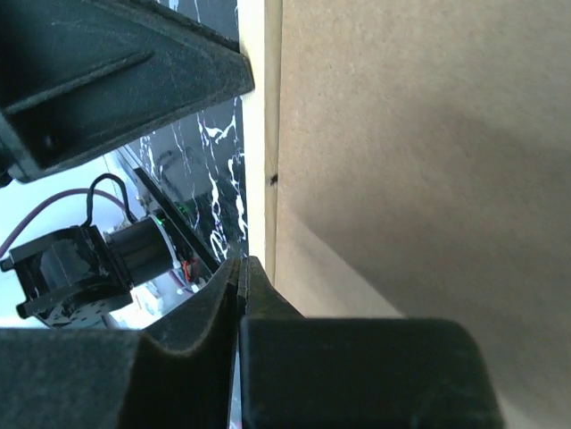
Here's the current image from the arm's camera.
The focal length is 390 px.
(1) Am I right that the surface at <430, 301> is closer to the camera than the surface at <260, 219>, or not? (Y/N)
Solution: Y
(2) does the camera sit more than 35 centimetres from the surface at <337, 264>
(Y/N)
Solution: N
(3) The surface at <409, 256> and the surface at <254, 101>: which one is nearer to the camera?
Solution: the surface at <409, 256>
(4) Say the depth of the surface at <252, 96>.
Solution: 14.6 centimetres
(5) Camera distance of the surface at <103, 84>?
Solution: 12.8 centimetres
